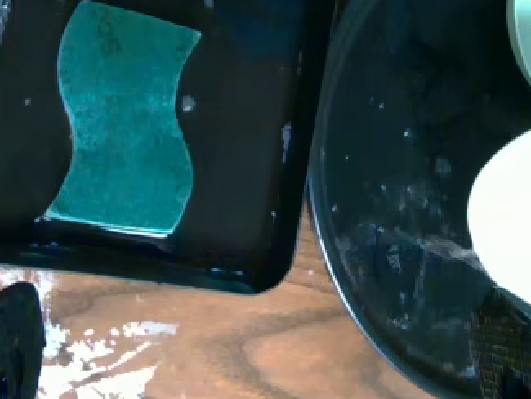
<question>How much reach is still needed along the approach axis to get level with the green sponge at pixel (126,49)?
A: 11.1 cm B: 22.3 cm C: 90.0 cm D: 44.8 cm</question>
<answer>B: 22.3 cm</answer>
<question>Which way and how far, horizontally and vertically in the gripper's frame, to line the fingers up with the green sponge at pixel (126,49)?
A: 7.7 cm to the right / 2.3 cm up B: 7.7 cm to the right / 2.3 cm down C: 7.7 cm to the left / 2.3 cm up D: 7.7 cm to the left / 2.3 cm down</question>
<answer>D: 7.7 cm to the left / 2.3 cm down</answer>
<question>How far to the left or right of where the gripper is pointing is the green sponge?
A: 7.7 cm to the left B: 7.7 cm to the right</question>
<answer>A: 7.7 cm to the left</answer>
